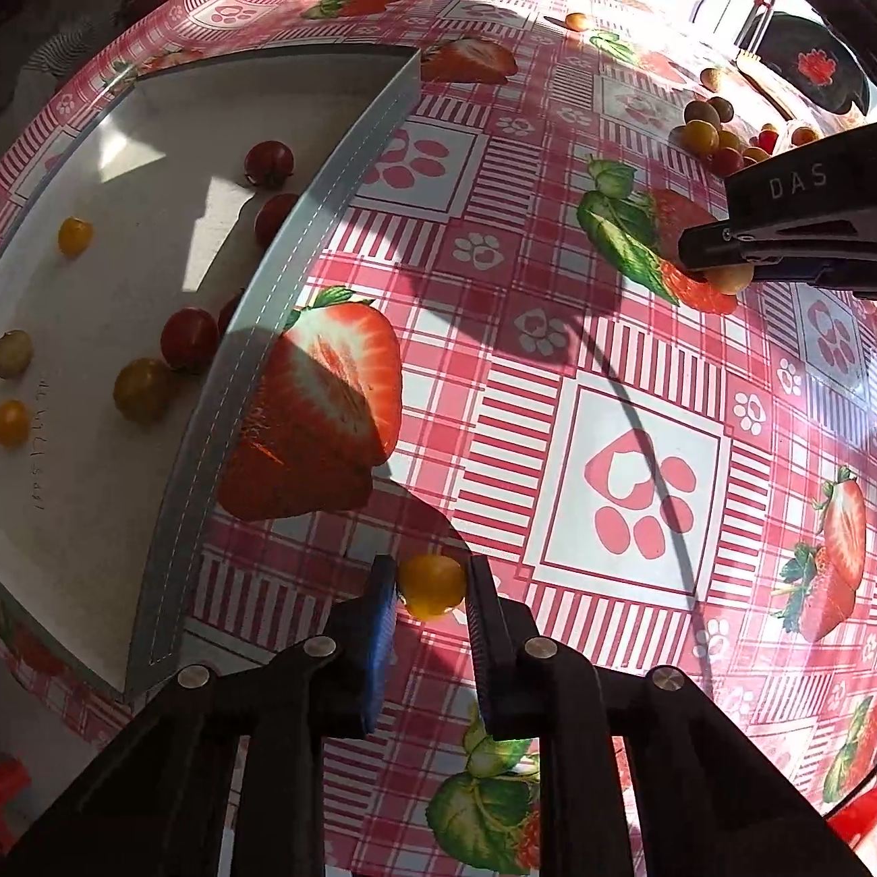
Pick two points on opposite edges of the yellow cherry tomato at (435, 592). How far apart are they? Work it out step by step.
Real span: about 1.9 cm
Edge pixels: (424, 554), (442, 616)
Span in pixels = sqrt((442 - 424)^2 + (616 - 554)^2) = 65 px
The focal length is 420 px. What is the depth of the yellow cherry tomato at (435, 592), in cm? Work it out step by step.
Depth = focal length * real span / span in pixels = 420 * 1.9 / 65 = 12.3 cm
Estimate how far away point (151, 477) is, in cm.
12.9
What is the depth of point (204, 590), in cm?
12.8
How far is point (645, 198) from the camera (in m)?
0.155
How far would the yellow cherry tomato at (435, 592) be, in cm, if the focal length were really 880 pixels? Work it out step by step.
Depth = focal length * real span / span in pixels = 880 * 1.9 / 65 = 25.7 cm
